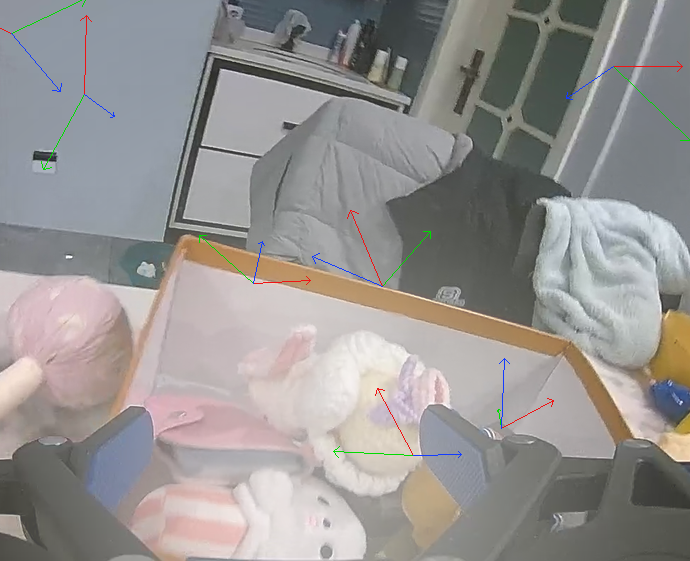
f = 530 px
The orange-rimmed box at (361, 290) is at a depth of 13.3 in.
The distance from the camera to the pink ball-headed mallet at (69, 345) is 10.6 in.
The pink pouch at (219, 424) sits 10.5 in from the camera.
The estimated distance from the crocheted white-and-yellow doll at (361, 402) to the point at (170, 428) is 3.9 in.
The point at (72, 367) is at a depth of 10.7 in.
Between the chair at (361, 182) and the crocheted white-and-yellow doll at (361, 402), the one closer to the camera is the crocheted white-and-yellow doll.
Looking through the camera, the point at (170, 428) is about 10.0 in away.
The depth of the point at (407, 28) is 77.7 in.
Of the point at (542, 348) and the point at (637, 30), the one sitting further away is the point at (637, 30).
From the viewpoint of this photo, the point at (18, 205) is 60.9 in away.
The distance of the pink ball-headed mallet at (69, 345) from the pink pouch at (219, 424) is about 3.8 in.
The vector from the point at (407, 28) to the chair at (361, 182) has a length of 55.4 in.
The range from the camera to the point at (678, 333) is 27.7 in.
